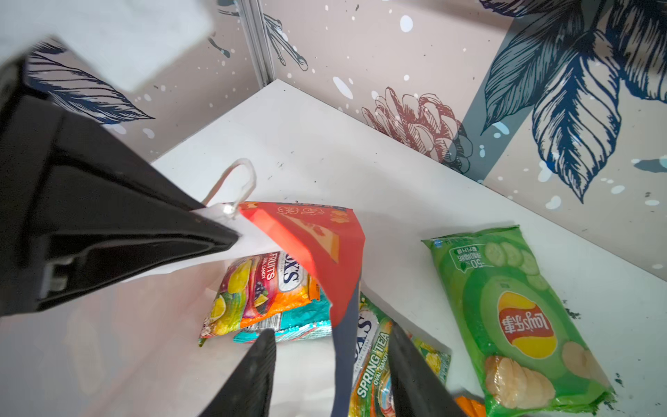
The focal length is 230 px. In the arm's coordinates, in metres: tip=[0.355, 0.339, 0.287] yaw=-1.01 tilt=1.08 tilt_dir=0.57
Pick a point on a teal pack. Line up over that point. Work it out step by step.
Teal pack: at (306, 325)
Spot straight below the gripper: (330, 341)
Error right in the image: about -0.036 m
Error up in the image: about 0.039 m
Image right, in the arm's axes = (cos(yaw), sin(yaw)) = (cos(-1.01), sin(-1.01)) = (0.532, -0.847)
Image up, in the arm's axes = (-sin(yaw), cos(yaw)) = (0.847, 0.532)
Move = error right * image right + error up * image up = -0.036 * (0.532, -0.847) + 0.039 * (0.847, 0.532) = (0.014, 0.051) m
New position = tip + move = (0.355, 0.339) + (0.014, 0.051) = (0.369, 0.390) m
Distance to move = sqrt(0.014^2 + 0.051^2) = 0.053 m
Lined up before moving (within 0.02 m)? 0.053 >= 0.02, so no
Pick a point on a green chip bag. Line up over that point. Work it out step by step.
Green chip bag: at (516, 313)
Spot straight below the gripper: (330, 341)
Error right in the image: about 0.239 m
Error up in the image: about 0.050 m
Image right, in the arm's axes = (cos(yaw), sin(yaw)) = (cos(-1.01), sin(-1.01)) = (0.532, -0.847)
Image up, in the arm's axes = (-sin(yaw), cos(yaw)) = (0.847, 0.532)
Move = error right * image right + error up * image up = 0.239 * (0.532, -0.847) + 0.050 * (0.847, 0.532) = (0.169, -0.176) m
New position = tip + move = (0.355, 0.339) + (0.169, -0.176) = (0.524, 0.163) m
Distance to move = sqrt(0.169^2 + (-0.176)^2) = 0.244 m
Lined up before moving (within 0.02 m)? 0.244 >= 0.02, so no
